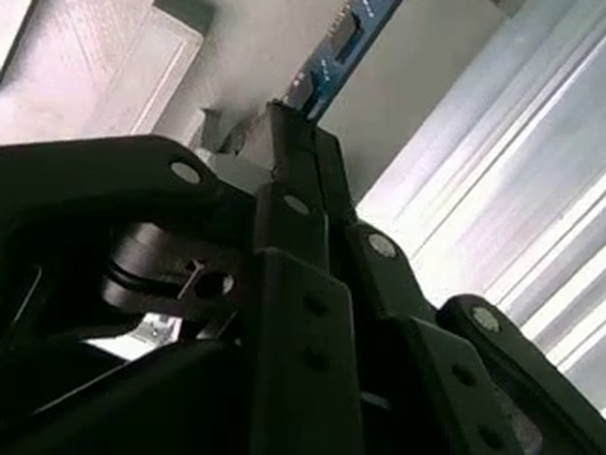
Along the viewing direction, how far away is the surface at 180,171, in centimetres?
11
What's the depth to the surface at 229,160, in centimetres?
14
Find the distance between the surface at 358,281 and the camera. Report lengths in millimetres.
121
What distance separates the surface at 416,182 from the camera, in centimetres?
25
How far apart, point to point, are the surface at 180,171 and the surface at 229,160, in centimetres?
3
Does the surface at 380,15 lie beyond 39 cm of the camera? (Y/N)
N.
